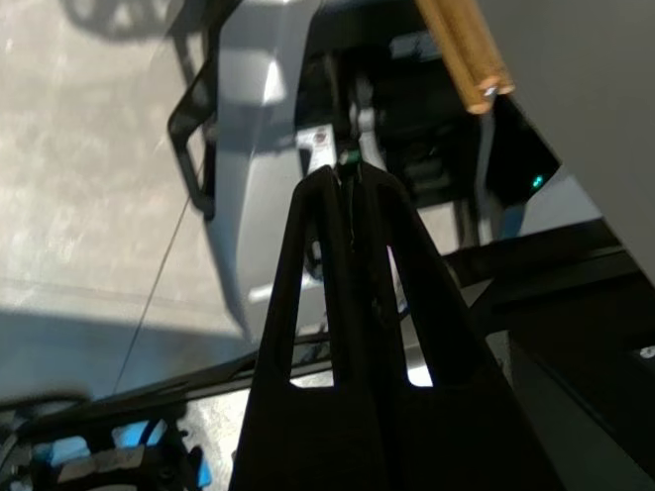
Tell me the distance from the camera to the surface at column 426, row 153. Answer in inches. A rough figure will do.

31 inches

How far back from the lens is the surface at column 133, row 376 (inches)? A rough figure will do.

53 inches

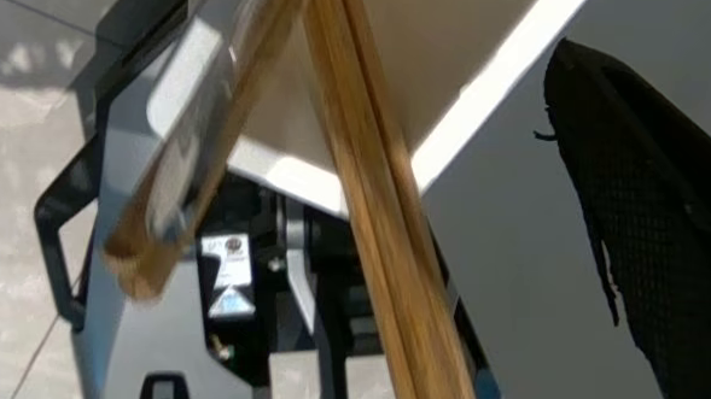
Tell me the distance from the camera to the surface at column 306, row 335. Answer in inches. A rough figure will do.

31 inches

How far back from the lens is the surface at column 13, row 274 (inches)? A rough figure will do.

37 inches

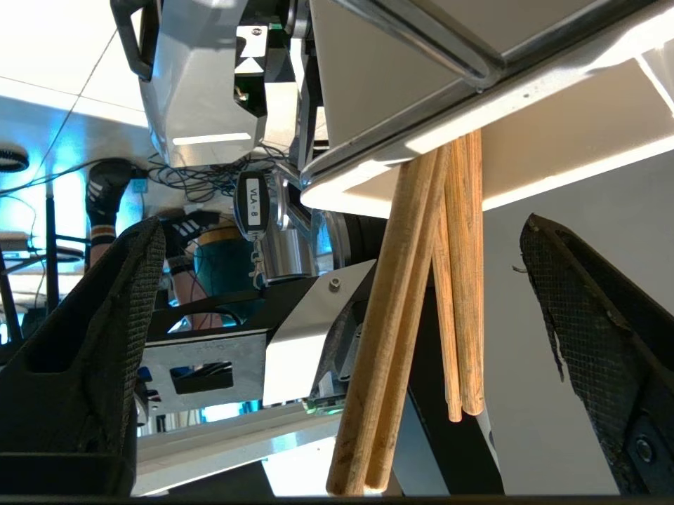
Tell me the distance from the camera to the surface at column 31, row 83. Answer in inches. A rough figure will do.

34 inches

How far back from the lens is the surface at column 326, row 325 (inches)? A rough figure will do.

15 inches

